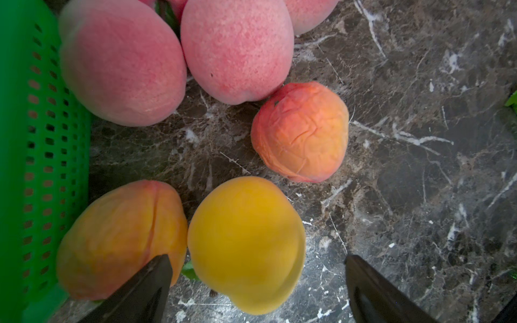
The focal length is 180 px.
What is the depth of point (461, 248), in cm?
20.9
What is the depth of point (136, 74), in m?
0.10
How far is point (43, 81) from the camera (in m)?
0.10
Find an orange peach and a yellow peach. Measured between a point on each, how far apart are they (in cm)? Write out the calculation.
Orange peach: at (120, 237), depth: about 9.9 cm
Yellow peach: at (246, 223), depth: about 10.2 cm
Offset in the image plane: about 6.9 cm
Depth offset = 10.2 - 9.9 = 0.3 cm
Straight-line distance = sqrt(offset in the image plane^2 + depth offset^2) = sqrt(6.9^2 + 0.3^2) = 6.9 cm
